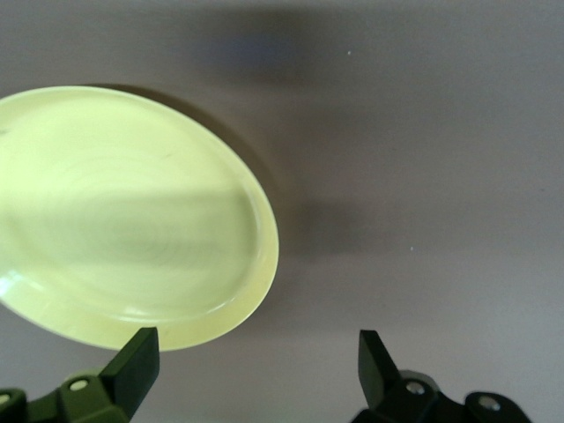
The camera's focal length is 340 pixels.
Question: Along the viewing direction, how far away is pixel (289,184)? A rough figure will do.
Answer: 20 cm.

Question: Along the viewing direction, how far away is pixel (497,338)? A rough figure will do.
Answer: 28 cm.

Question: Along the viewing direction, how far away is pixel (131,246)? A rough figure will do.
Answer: 22 cm.

